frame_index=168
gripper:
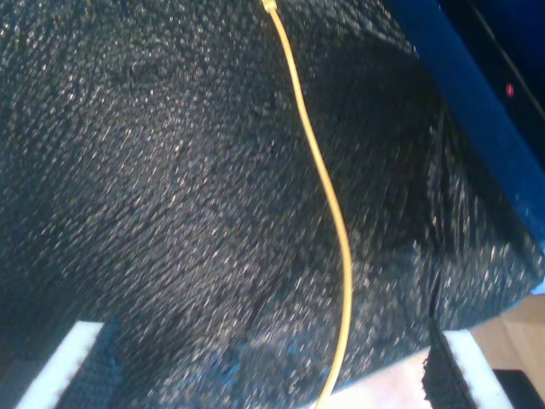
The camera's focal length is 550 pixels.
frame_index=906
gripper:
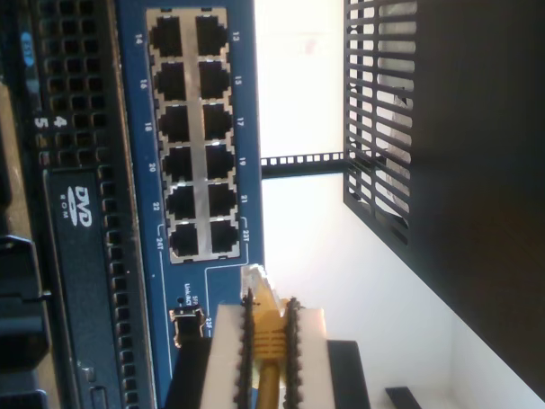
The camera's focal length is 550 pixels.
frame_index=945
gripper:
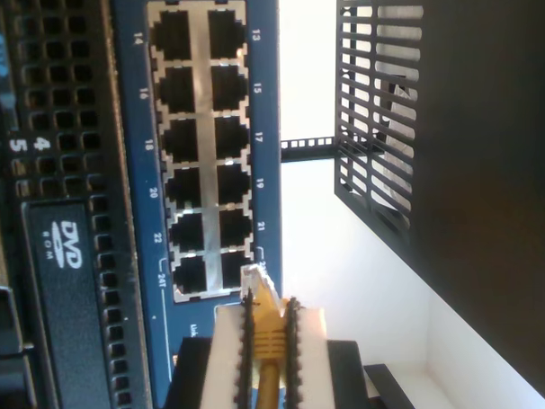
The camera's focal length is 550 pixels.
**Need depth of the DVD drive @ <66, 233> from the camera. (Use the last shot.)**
approx. 15.1 centimetres

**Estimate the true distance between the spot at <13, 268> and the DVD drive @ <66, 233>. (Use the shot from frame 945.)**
approx. 1.7 centimetres

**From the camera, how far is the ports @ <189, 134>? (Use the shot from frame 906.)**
approx. 19.7 centimetres

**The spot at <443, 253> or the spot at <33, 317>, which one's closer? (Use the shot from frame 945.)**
the spot at <33, 317>

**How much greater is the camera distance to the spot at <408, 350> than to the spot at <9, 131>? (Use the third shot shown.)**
approx. 307.5 centimetres

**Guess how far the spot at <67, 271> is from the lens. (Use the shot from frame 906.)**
approx. 19.0 centimetres

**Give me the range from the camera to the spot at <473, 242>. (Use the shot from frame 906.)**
approx. 38.1 centimetres

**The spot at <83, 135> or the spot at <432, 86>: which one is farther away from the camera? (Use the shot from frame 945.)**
the spot at <432, 86>

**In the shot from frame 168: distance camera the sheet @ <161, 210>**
approx. 46.1 centimetres

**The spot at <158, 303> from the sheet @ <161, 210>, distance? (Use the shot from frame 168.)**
approx. 7.9 centimetres

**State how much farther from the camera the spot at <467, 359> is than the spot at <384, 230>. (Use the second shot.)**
approx. 253.5 centimetres

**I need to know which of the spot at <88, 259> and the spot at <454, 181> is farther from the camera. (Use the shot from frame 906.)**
the spot at <454, 181>

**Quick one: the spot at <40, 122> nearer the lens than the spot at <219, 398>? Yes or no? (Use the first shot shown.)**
no

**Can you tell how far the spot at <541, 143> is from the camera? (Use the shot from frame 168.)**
approx. 50.9 centimetres

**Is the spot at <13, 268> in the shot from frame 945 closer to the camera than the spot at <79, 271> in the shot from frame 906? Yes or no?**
yes

